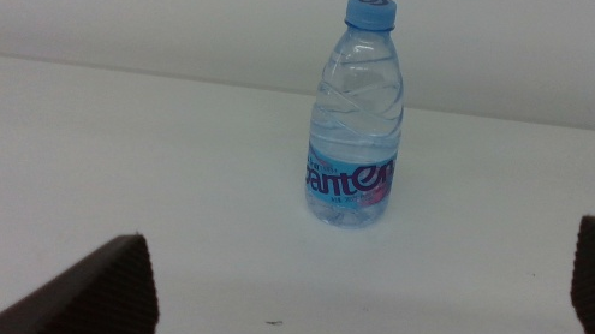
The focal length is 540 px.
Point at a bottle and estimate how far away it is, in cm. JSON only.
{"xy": [357, 114], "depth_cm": 34.5}
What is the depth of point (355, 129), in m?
0.35
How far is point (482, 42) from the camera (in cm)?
63.0
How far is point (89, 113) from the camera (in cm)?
50.5
